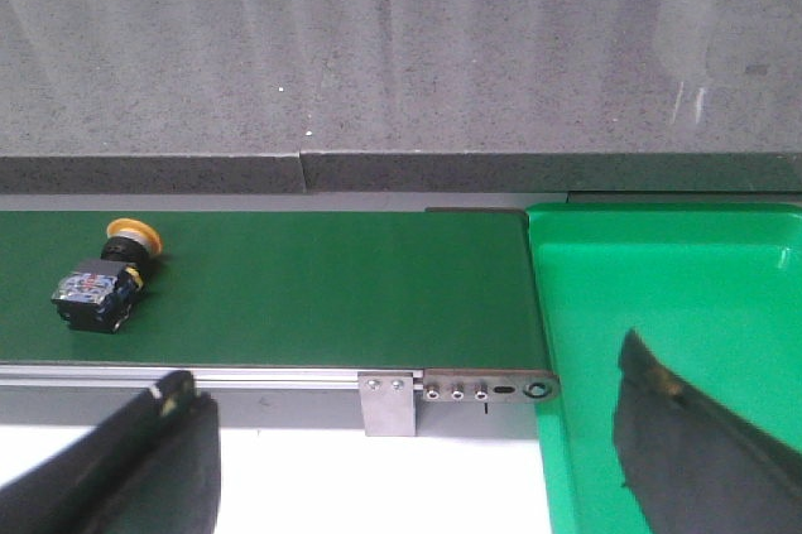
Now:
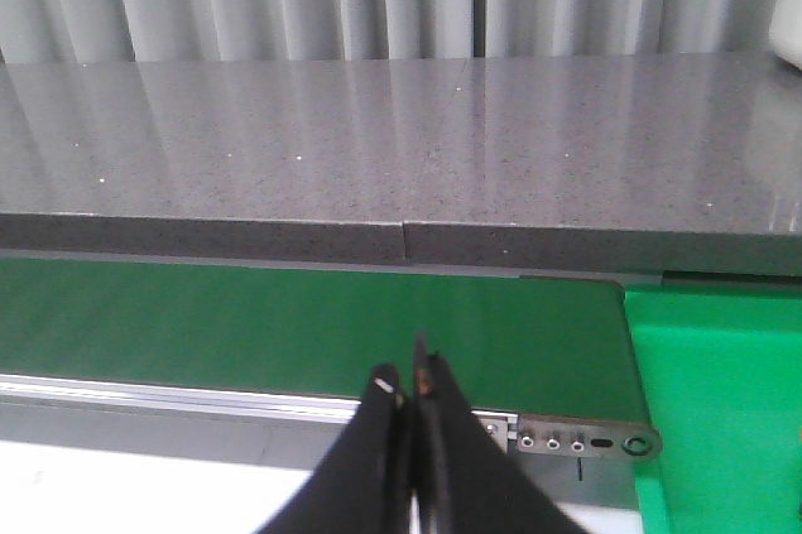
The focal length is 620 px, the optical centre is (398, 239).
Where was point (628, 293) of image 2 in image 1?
[533, 216]
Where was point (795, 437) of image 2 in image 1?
[684, 353]
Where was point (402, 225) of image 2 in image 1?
[299, 156]
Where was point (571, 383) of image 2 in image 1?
[475, 330]
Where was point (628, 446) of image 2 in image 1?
[529, 391]
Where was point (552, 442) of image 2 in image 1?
[456, 393]
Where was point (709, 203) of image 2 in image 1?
[614, 118]
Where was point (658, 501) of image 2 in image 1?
[557, 438]
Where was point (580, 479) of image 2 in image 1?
[486, 412]
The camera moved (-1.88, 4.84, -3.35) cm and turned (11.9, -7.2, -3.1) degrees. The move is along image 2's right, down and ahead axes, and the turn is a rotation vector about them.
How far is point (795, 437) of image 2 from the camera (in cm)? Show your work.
In image 1: (684, 353)
Lens distortion: small
With the camera's turn undone = (684, 353) rotated by (-11.9, 7.2, 3.1) degrees = (798, 528)
Shift in y = 528 − 437 = 91 px
Pixels from centre = 528 − 239 = 289 px
Depth = (focal length × move down − pixels from centre × move ahead) ÷ shift = (620 × 4.84 − 289 × (-3.35)) ÷ 91 = (3000.8 − (-968.15)) ÷ 91 = 3968.95 ÷ 91 = 43.6 cm
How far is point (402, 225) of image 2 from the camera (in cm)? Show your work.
In image 1: (299, 156)
Lens distortion: small
With the camera's turn undone = (299, 156) rotated by (-11.9, 7.2, 3.1) degrees = (379, 283)
Shift in y = 283 − 225 = 58 px
Pixels from centre = 283 − 239 = 44 px
Depth = (focal length × move down − pixels from centre × move ahead) ÷ shift = (620 × 4.84 − 44 × (-3.35)) ÷ 58 = (3000.8 − (-147.4)) ÷ 58 = 3148.2 ÷ 58 = 54.3 cm
